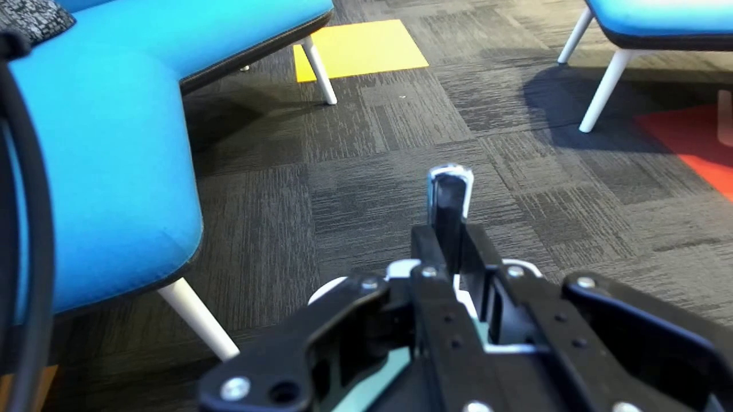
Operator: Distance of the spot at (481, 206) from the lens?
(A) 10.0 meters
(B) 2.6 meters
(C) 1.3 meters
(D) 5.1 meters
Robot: C
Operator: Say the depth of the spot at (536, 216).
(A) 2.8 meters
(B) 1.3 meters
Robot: B
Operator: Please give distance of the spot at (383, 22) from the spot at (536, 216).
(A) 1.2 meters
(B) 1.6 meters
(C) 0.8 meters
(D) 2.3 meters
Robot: B
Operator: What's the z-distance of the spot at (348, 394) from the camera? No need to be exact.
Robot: 0.1 meters
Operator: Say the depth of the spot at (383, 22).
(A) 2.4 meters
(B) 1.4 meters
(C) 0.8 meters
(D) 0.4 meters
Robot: A
